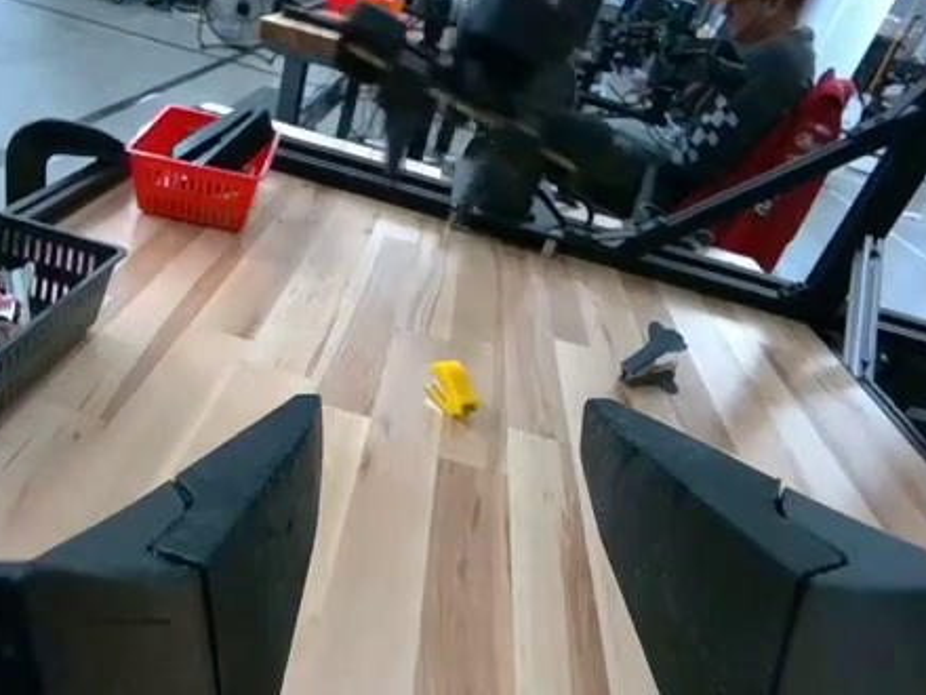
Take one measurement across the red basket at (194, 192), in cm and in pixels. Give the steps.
Real size ≈ 10.8 cm
Edges: (128, 151), (257, 183)
Size in the image = √((257 − 128)² + (183 − 151)²) = 133 px
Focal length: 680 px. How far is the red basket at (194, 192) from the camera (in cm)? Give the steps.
Depth = focal length × real size ÷ size in the image = 680 × 10.8 ÷ 133 = 55.2 cm
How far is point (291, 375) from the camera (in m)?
0.444
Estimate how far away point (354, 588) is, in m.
0.314
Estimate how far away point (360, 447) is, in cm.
39.9
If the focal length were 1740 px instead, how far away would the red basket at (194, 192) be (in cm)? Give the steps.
Depth = focal length × real size ÷ size in the image = 1740 × 10.8 ÷ 133 = 141.3 cm
